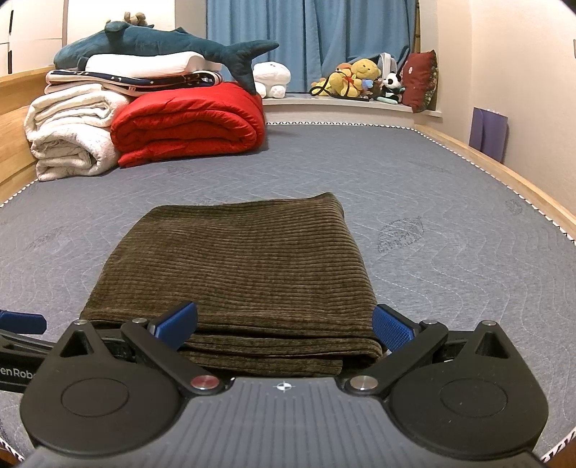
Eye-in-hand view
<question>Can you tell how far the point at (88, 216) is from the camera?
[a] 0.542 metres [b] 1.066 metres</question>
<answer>[a] 0.542 metres</answer>
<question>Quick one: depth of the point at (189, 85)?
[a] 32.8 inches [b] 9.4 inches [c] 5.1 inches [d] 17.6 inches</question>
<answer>[a] 32.8 inches</answer>
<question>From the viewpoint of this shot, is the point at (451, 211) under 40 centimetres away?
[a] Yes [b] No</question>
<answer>[b] No</answer>
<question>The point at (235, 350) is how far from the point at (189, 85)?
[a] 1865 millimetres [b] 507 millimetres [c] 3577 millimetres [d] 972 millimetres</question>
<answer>[d] 972 millimetres</answer>
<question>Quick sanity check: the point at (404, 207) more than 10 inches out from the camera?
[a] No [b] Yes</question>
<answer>[b] Yes</answer>
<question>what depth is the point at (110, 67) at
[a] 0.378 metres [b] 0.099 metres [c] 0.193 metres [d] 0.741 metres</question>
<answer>[d] 0.741 metres</answer>
